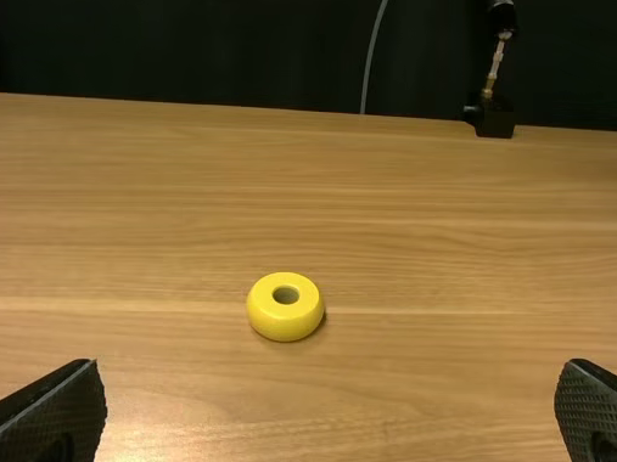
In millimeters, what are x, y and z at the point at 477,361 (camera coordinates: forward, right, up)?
(289, 104, -80)

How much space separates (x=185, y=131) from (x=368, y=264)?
0.279 metres

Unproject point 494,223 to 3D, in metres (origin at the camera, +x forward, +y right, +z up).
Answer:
(0.421, 0.167, 0.007)

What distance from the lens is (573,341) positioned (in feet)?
1.011

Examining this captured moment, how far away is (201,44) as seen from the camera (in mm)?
624

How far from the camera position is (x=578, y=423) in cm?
7.4

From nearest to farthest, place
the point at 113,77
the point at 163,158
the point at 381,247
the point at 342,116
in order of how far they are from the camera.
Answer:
1. the point at 381,247
2. the point at 163,158
3. the point at 342,116
4. the point at 113,77

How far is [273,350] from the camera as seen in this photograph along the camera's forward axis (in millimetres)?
286

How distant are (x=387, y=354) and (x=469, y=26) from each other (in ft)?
1.660

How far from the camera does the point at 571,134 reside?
0.615 meters

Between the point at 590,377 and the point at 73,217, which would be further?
the point at 73,217

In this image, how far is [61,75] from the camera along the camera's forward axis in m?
0.643

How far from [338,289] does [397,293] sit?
0.041 m

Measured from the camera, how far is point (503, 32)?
21.99 inches

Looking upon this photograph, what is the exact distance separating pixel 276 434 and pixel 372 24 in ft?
1.770

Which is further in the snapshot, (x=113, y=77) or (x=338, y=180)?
(x=113, y=77)

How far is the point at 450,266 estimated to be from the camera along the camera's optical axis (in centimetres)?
36.4

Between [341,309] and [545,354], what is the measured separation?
13.3 cm

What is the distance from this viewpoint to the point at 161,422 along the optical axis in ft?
0.795

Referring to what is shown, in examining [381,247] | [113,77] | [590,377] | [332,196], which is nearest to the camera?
[590,377]

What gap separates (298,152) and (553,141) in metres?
0.333

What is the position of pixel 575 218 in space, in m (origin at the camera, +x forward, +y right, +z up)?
(0.437, 0.251, 0.012)

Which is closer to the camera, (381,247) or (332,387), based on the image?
(332,387)
